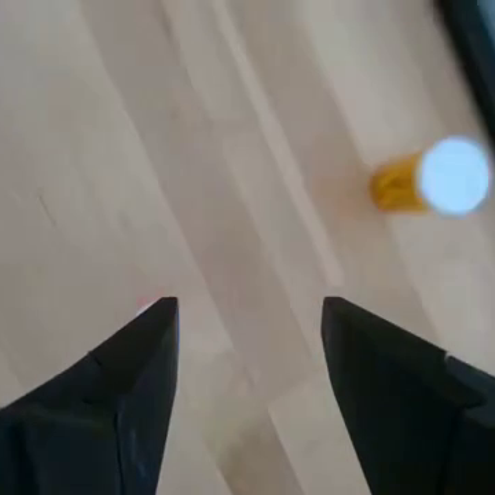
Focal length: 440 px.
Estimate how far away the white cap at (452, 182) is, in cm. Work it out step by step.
Physical size ≈ 4.7 cm
Edge pixels: (452, 136), (452, 215)
Size in the image = 215 - 136 = 79 px
Distance from the camera = focal length · physical size / size in the image = 440 · 4.7 / 79 = 26.2 cm
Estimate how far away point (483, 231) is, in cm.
33.9
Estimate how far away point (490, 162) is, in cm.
33.8
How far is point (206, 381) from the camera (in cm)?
30.8
